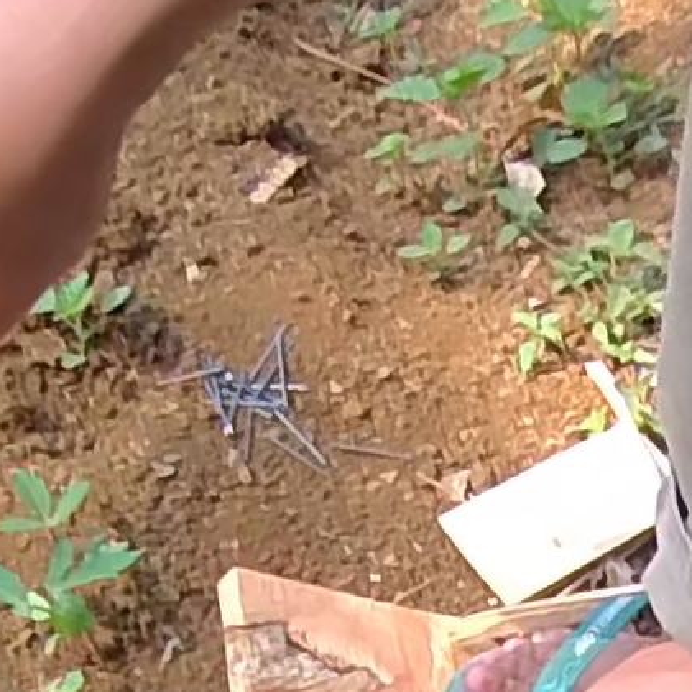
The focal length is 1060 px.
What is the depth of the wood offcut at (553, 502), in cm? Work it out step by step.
Edges: (471, 568), (668, 464)
True size ≈ 13.9 cm
Size in the image = √((668 − 471)² + (568 − 464)²) = 223 px
Distance = focal length × true size / size in the image = 1060 × 13.9 / 223 = 66.1 cm
